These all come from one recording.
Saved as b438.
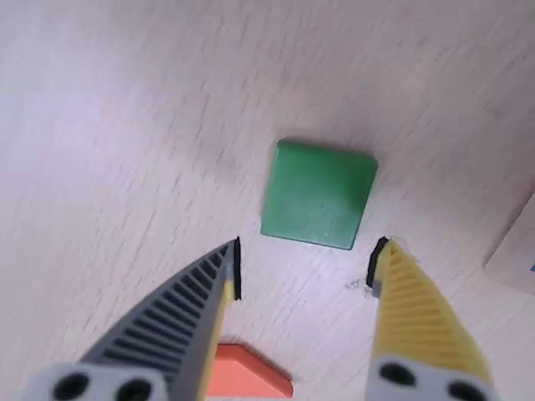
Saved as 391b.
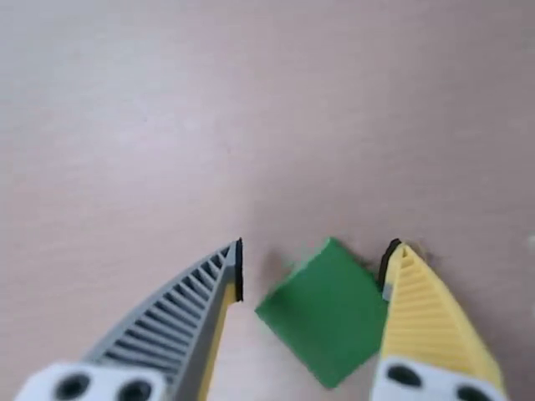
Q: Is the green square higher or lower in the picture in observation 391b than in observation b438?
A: Lower.
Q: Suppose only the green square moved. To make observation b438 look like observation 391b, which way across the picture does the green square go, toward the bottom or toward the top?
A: Toward the bottom.
